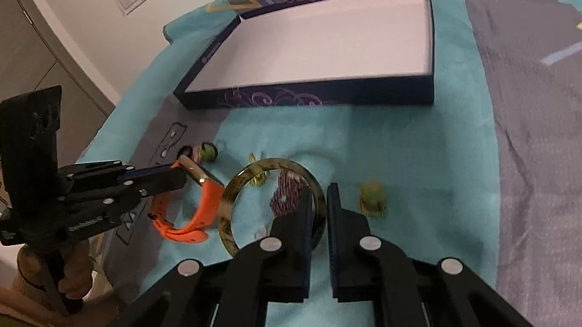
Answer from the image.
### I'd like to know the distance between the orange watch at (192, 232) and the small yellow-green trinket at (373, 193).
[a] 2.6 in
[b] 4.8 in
b

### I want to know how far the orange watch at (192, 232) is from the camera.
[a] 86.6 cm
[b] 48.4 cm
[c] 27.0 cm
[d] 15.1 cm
d

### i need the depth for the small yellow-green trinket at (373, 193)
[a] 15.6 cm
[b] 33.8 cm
a

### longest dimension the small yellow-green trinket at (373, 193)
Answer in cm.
2.3 cm

